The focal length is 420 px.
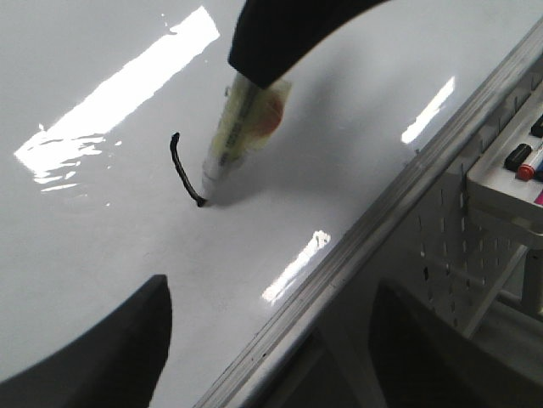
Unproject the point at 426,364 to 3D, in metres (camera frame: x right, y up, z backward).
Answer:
(0.030, -0.034, -0.082)

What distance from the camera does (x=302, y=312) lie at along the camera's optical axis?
0.765ft

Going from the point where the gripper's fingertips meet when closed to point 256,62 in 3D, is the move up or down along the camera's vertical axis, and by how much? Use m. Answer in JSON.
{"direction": "up", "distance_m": 0.088}

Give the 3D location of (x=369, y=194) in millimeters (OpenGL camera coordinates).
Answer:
(62, -4, -264)

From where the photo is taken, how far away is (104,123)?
0.786 feet

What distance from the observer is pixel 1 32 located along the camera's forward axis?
0.239m

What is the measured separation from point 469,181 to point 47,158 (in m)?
0.389

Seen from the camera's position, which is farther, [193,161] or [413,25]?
[413,25]

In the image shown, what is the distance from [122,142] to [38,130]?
0.143ft

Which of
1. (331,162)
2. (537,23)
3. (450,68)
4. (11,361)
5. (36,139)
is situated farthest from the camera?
(537,23)

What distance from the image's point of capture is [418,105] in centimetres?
29.1

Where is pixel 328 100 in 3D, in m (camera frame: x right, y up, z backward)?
(0.038, 0.057, -0.277)

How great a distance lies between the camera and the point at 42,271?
0.211 m

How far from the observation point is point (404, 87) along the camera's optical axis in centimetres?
29.3

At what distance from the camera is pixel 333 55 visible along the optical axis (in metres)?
0.288

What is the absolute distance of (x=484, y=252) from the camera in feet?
1.912

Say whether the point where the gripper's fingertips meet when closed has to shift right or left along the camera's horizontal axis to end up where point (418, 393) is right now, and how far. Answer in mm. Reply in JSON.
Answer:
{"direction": "right", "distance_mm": 30}

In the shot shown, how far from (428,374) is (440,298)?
48.4 cm

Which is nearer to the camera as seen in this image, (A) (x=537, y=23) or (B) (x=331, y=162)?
(B) (x=331, y=162)

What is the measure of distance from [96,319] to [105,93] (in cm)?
12.5

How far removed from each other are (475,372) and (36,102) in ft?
0.801

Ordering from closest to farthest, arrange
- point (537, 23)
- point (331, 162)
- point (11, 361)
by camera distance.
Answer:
point (11, 361) < point (331, 162) < point (537, 23)

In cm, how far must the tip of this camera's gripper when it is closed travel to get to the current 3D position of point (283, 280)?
12.3

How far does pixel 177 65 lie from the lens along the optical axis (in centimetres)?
26.0

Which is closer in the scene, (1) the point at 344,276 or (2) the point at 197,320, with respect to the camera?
(2) the point at 197,320

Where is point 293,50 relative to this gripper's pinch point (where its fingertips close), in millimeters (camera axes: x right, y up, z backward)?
(10, 91, -61)

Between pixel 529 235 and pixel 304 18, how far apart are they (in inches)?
15.00
